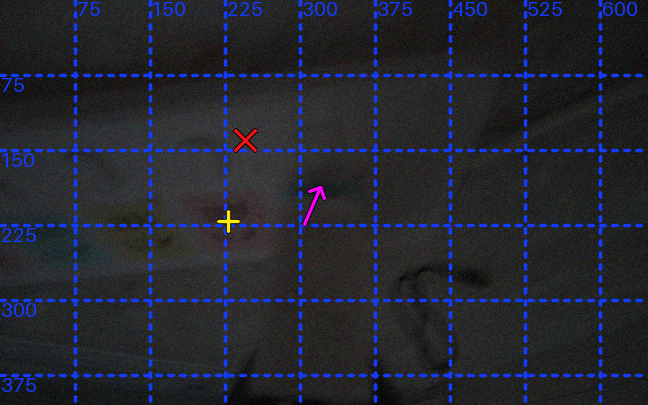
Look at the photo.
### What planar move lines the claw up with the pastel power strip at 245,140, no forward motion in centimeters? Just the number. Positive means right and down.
[-3, -7]

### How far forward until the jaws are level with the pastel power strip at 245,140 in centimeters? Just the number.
3

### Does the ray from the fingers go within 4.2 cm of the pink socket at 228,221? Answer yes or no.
No

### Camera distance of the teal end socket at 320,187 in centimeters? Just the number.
10

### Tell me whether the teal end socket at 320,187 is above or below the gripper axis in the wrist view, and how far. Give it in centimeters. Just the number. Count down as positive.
-5

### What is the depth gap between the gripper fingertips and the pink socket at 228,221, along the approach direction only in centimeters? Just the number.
4

